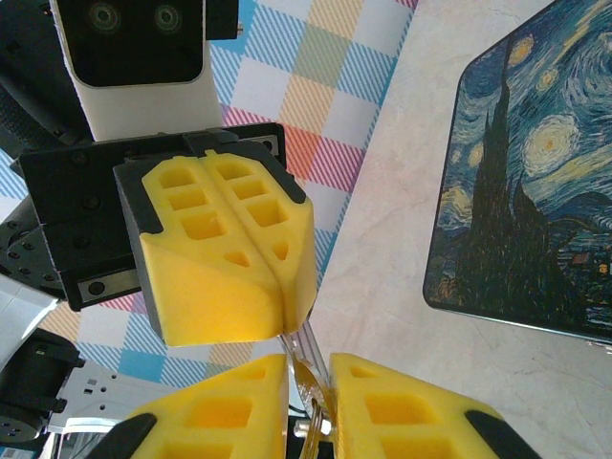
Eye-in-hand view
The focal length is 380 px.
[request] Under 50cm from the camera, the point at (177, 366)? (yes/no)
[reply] no
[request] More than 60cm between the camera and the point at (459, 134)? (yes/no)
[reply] no
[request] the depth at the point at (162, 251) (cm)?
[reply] 9.1cm
